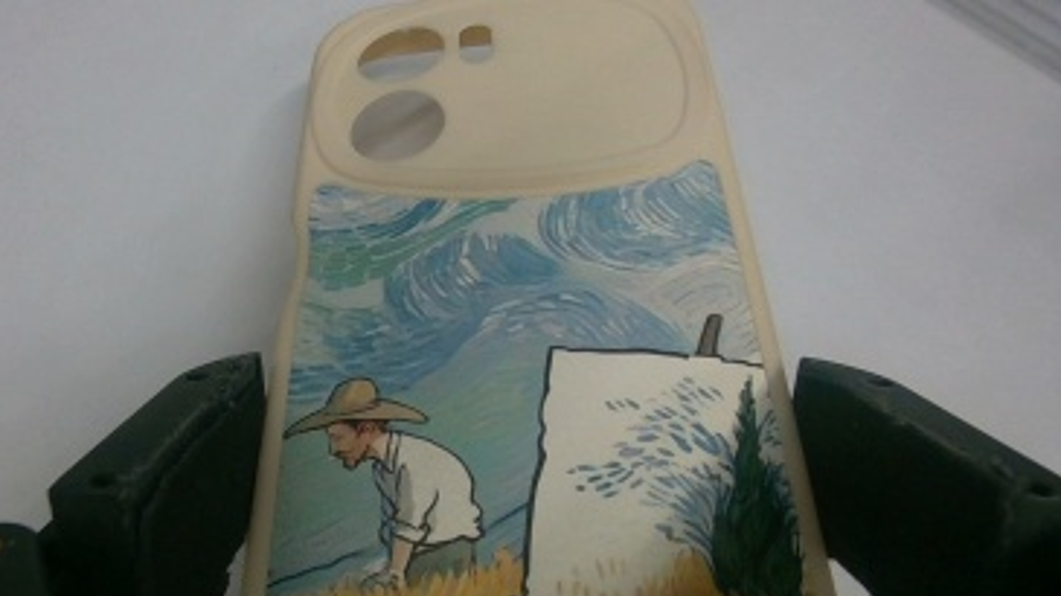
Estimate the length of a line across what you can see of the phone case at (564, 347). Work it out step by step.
Physical size ~ 7.1 cm
Edge pixels: (276, 346), (776, 349)
Apparent size = sqrt((776 - 276)**2 + (349 - 346)**2) = 500 px
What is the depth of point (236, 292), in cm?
13.6
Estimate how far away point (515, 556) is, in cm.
7.9
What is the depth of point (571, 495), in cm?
8.0
